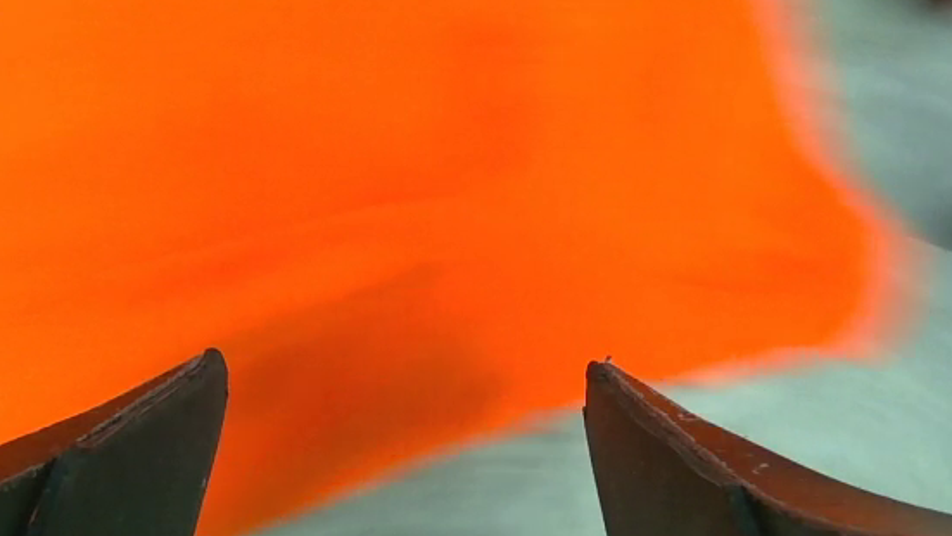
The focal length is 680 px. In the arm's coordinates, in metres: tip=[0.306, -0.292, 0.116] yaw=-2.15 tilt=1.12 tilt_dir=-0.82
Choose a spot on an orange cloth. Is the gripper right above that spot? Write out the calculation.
Orange cloth: pixel (422, 142)
Spot straight below the gripper: (290, 389)
Gap right in the picture ≈ 0.047 m
Gap up in the picture ≈ 0.099 m
Picture right, in the arm's axes = (cos(yaw), sin(yaw)) = (cos(-2.15), sin(-2.15)) = (-0.547, -0.837)
Picture up, in the arm's axes = (-sin(yaw), cos(yaw)) = (0.837, -0.547)
Move = gap right × picture right + gap up × picture up = 0.047 × (-0.547, -0.837) + 0.099 × (0.837, -0.547) = (0.057, -0.093) m
New position = tip + move = (0.306, -0.292) + (0.057, -0.093) = (0.363, -0.385) m
Distance to move = √(0.057² + (-0.093)²) = 0.109 m
Lined up (within 0.02 m)? 0.109 ≥ 0.02, so no
